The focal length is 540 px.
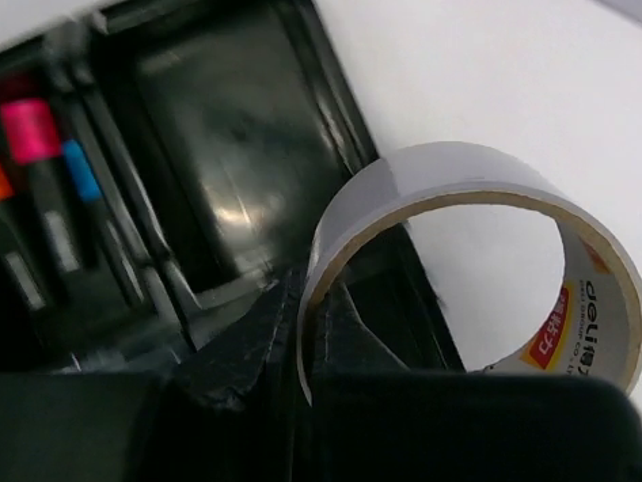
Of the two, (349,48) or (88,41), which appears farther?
(349,48)

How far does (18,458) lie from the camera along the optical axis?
0.032m

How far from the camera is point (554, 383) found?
0.034 meters

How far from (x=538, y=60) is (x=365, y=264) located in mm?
189

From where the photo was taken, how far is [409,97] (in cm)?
33.5

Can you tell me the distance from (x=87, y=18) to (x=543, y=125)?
0.918 ft

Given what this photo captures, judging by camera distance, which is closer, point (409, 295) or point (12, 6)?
point (409, 295)

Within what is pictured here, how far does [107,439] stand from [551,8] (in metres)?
0.379

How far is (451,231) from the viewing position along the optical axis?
1.122ft

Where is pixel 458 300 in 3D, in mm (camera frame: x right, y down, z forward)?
(89, 39, 345)

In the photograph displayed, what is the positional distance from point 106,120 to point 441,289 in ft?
0.723

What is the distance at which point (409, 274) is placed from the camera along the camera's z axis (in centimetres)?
26.5

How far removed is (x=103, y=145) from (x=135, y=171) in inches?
0.74

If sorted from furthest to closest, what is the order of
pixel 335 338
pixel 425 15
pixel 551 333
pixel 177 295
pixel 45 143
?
1. pixel 425 15
2. pixel 45 143
3. pixel 177 295
4. pixel 551 333
5. pixel 335 338

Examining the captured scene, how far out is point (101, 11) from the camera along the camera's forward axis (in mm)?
288

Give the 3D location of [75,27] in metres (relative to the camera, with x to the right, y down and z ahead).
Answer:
(-0.129, -0.112, 0.277)

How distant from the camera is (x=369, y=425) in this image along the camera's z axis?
0.106ft

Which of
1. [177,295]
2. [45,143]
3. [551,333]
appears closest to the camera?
[551,333]

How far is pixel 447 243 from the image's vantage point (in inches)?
13.48

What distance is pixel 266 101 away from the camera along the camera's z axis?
1.083 feet

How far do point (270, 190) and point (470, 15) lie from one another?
0.169 m

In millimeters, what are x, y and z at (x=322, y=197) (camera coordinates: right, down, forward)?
(1, -27, 335)

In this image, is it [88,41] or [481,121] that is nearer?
[88,41]
